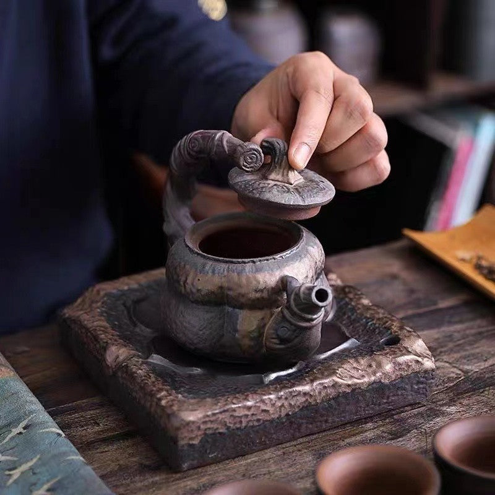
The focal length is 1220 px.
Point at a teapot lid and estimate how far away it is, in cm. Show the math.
Pixel: (280, 186)
Opposite edges: (229, 172), (331, 200)
Apparent size = sqrt((331 - 229)^2 + (200 - 172)^2) = 106 px
Real size ≈ 6.5 cm
Distance = focal length * real size / apparent size = 1220 * 6.5 / 106 = 74.8 cm
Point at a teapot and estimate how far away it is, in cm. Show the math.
Pixel: (244, 255)
Opposite edges: (228, 132), (257, 361)
Apparent size = sqrt((257 - 228)^2 + (361 - 132)^2) = 231 px
Real size ≈ 14.3 cm
Distance = focal length * real size / apparent size = 1220 * 14.3 / 231 = 75.5 cm
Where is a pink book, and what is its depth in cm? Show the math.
Pixel: (454, 182)
Opposite edges: (440, 229), (469, 135)
Apparent size = sqrt((469 - 440)^2 + (229 - 135)^2) = 98 px
Real size ≈ 12.4 cm
Distance = focal length * real size / apparent size = 1220 * 12.4 / 98 = 154.4 cm
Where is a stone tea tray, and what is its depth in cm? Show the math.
Pixel: (239, 393)
Opposite edges: (72, 352), (431, 383)
Apparent size = sqrt((431 - 72)^2 + (383 - 352)^2) = 360 px
Real size ≈ 22.5 cm
Distance = focal length * real size / apparent size = 1220 * 22.5 / 360 = 76.2 cm
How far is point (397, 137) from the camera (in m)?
1.589
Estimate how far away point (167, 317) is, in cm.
78.2
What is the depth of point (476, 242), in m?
0.973
